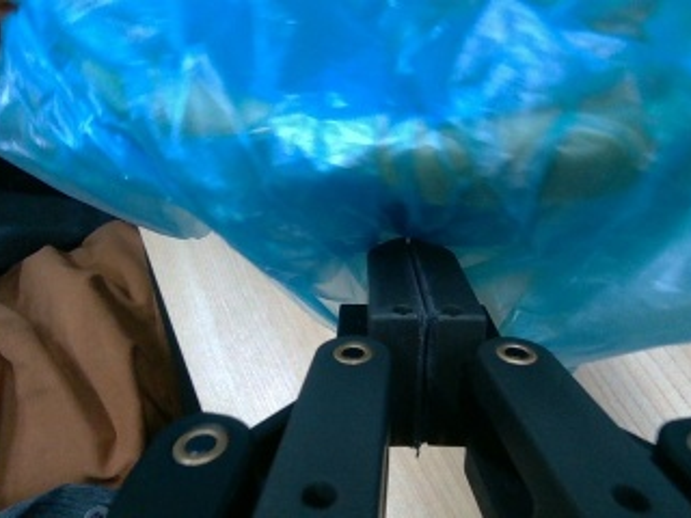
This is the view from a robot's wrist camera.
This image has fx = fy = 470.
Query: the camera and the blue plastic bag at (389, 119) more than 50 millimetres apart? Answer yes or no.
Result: Yes
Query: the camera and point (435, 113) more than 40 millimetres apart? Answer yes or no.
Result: Yes
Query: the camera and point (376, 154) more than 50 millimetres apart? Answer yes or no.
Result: Yes
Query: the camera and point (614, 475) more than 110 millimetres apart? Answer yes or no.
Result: No
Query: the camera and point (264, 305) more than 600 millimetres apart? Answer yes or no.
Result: No
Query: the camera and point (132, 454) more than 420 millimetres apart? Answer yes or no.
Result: No
